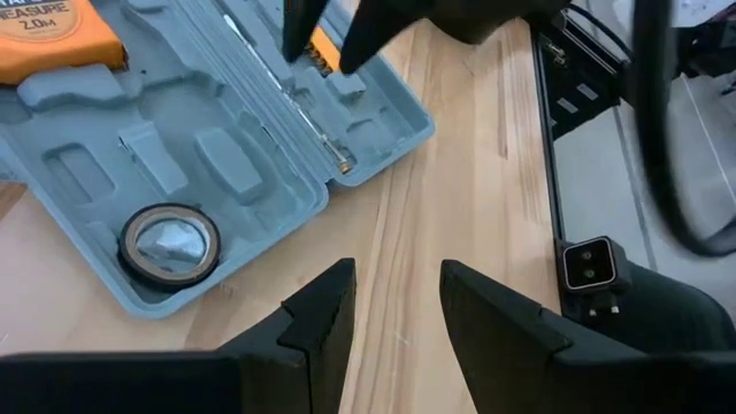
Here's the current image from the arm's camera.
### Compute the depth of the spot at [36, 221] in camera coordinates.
17.1 cm

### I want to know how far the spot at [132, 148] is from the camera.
19.1 cm

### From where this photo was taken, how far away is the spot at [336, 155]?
26.1 cm

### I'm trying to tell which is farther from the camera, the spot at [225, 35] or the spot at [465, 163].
the spot at [465, 163]

